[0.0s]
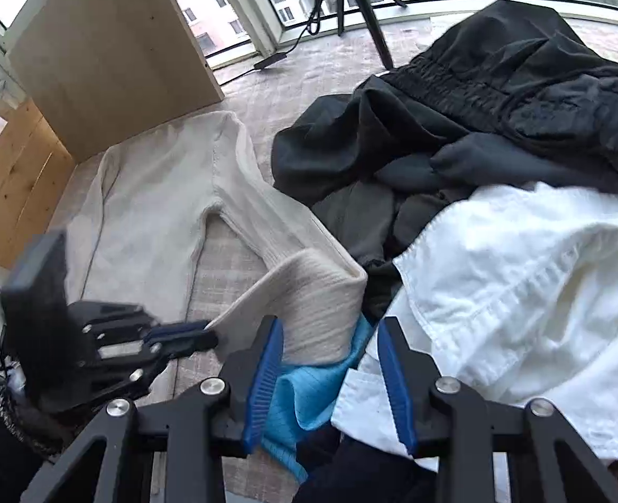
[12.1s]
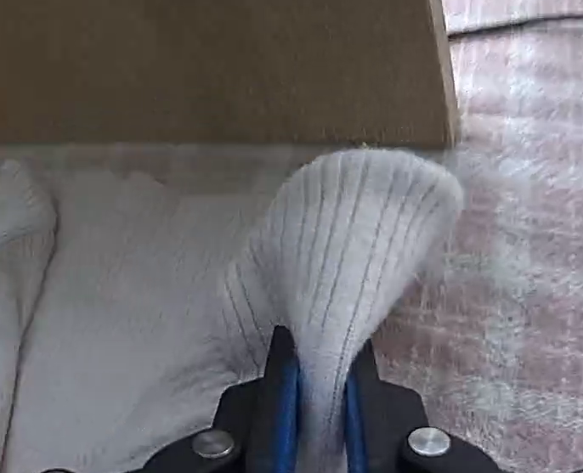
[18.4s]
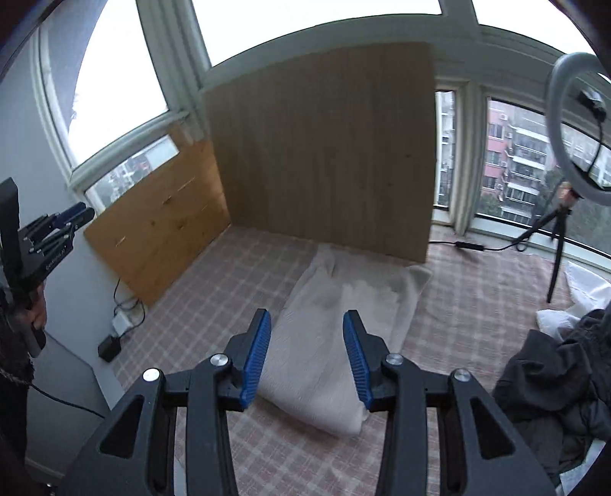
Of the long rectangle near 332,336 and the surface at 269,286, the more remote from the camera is the surface at 269,286.
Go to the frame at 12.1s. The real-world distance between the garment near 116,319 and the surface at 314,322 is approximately 0.121 metres.
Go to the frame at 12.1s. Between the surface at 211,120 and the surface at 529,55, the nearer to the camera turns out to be the surface at 529,55.
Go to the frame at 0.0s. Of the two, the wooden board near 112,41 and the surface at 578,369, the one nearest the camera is the surface at 578,369.
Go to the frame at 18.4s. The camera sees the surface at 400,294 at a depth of 0.373 metres.
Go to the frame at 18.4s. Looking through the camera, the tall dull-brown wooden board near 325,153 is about 0.407 metres away.
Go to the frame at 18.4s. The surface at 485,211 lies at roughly 0.424 metres from the camera.
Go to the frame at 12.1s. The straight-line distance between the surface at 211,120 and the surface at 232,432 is 0.169 metres.
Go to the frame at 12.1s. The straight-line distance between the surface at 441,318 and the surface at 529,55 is 0.108 metres.
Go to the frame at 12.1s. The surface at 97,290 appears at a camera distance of 0.212 metres.
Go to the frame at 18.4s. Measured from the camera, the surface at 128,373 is 0.352 metres away.
